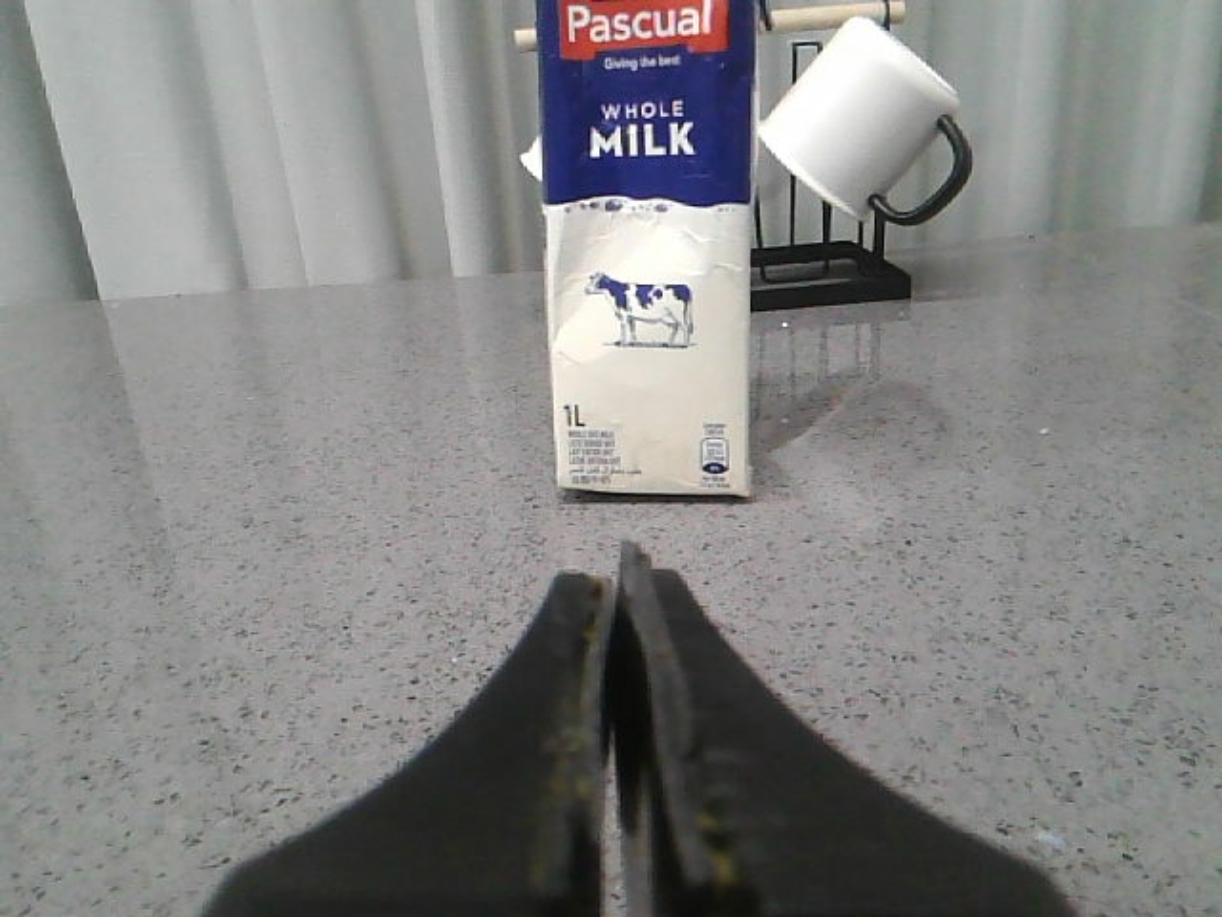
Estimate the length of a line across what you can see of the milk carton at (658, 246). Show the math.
True size ≈ 7.1 cm
Opposite edges: (544, 243), (748, 249)
Size in the image = sqrt((748 - 544)^2 + (249 - 243)^2) = 204 px
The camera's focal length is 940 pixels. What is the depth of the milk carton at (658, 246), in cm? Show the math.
Depth = focal length * true size / size in the image = 940 * 7.1 / 204 = 32.7 cm
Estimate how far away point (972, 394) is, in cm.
44.5
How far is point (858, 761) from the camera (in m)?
0.23
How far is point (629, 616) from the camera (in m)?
0.10
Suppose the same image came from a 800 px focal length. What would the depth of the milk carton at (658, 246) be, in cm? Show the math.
Depth = focal length * true size / size in the image = 800 * 7.1 / 204 = 27.8 cm
